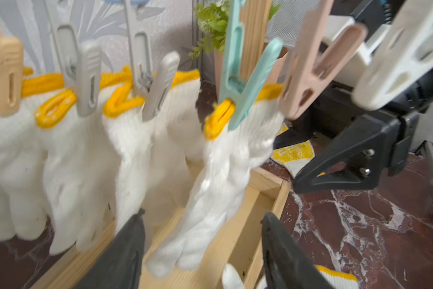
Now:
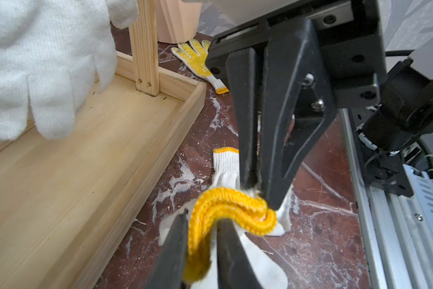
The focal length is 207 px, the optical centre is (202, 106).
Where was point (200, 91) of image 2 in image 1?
[286, 192]
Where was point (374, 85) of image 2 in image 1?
moved
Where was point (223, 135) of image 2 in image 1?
[310, 244]
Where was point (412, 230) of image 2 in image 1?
out of view
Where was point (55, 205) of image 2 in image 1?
out of view
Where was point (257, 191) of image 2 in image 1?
moved
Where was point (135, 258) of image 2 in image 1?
out of view
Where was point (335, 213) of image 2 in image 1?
out of view
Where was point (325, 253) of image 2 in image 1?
out of view
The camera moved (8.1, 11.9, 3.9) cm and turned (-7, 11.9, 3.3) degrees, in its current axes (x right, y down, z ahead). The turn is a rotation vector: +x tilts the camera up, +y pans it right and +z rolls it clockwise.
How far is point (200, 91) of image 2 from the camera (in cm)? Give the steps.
Match in image 1: (286, 192)
Lens distortion: small, but non-square pixels can throw off triangulation
Depth by eye ≈ 37.5 cm
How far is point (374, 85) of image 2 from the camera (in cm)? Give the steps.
Match in image 1: it moved, so can't triangulate
Depth by eye ≈ 11.6 cm
